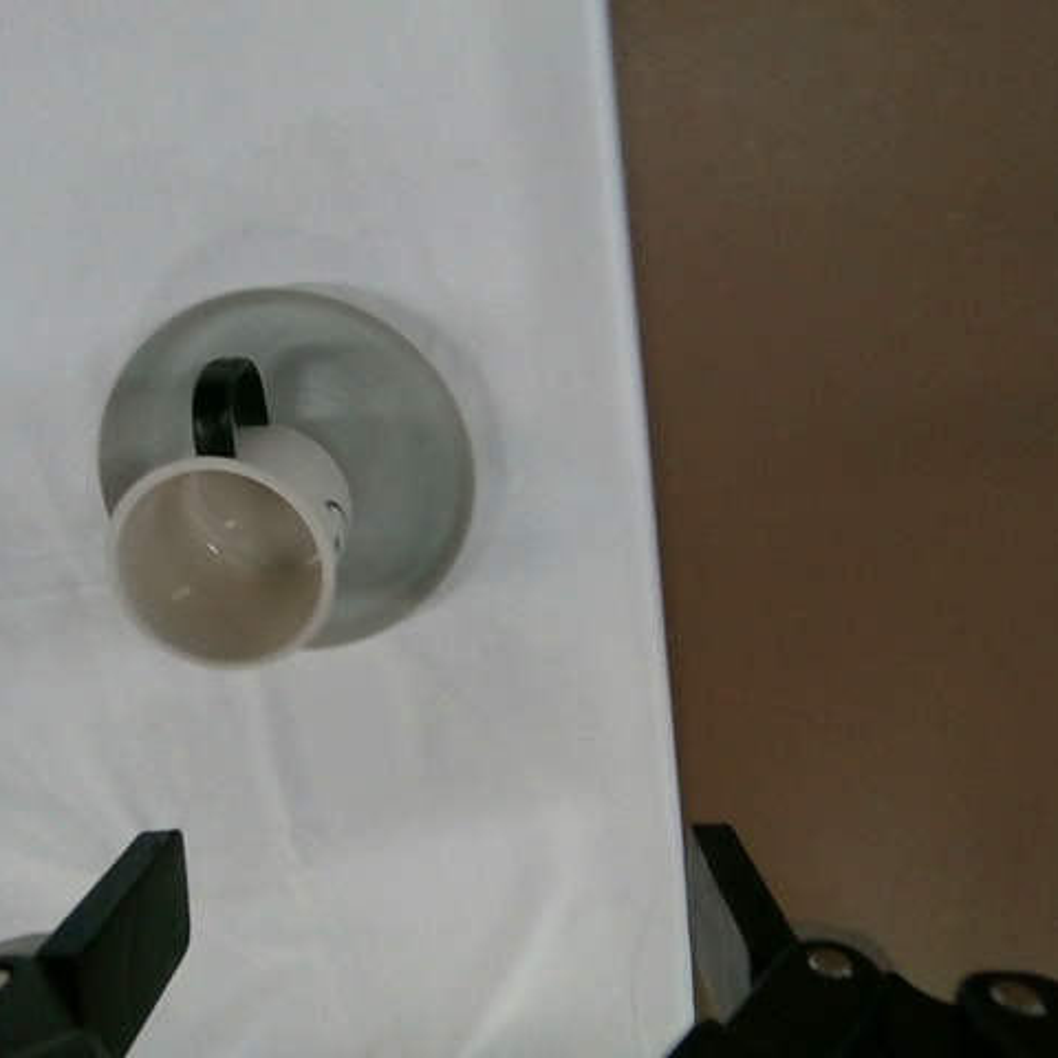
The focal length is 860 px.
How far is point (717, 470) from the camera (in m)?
0.435
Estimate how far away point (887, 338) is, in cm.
41.2
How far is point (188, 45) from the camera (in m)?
0.365
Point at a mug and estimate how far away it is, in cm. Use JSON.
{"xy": [228, 541], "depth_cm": 44.2}
